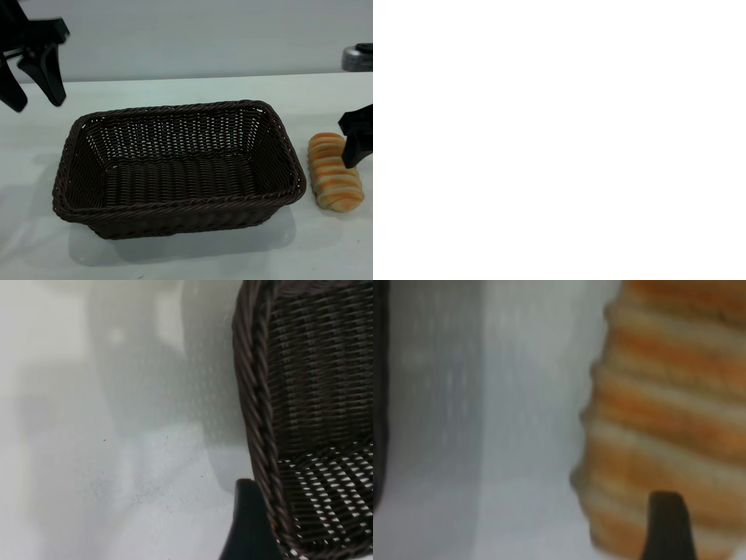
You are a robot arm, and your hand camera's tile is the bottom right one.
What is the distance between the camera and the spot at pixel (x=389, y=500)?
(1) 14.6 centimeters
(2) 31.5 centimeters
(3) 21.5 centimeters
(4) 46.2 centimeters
3

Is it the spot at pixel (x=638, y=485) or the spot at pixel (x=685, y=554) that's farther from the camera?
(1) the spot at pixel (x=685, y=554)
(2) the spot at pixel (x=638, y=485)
2

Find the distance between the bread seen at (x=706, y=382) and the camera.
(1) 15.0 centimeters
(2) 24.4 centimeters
1

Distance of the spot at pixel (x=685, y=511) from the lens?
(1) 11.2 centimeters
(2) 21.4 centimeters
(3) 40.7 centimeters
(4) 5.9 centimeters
1

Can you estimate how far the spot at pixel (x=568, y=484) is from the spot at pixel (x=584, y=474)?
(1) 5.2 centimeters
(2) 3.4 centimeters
2

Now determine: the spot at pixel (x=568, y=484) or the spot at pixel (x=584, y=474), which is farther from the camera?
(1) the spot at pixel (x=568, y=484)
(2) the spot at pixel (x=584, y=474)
1

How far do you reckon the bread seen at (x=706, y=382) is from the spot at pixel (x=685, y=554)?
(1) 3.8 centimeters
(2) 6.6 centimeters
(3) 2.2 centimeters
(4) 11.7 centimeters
2

